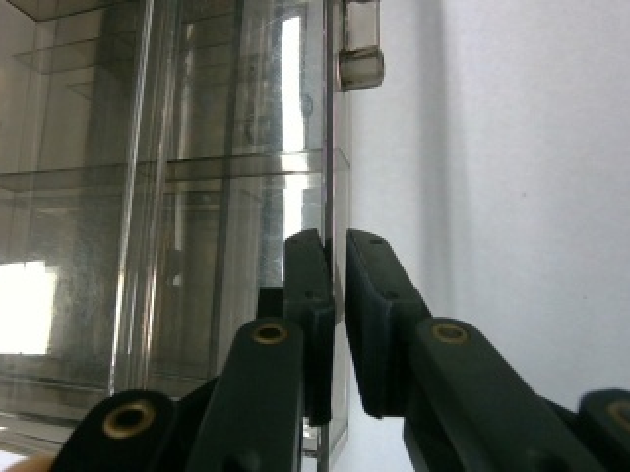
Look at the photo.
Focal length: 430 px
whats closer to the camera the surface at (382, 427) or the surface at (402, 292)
the surface at (402, 292)
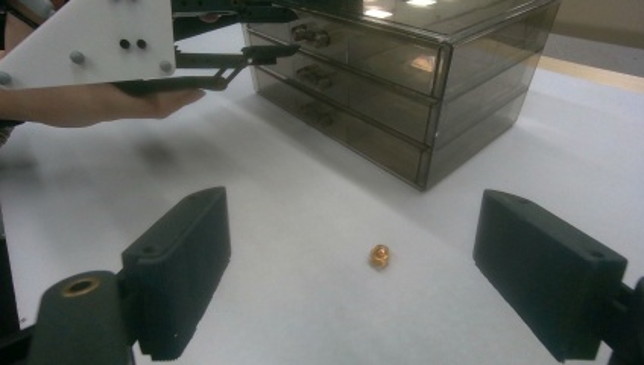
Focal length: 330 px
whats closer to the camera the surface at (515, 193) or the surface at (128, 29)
the surface at (128, 29)
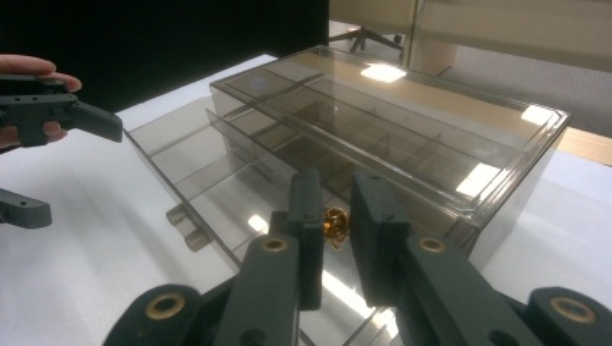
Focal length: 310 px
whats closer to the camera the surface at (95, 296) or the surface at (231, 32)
the surface at (95, 296)
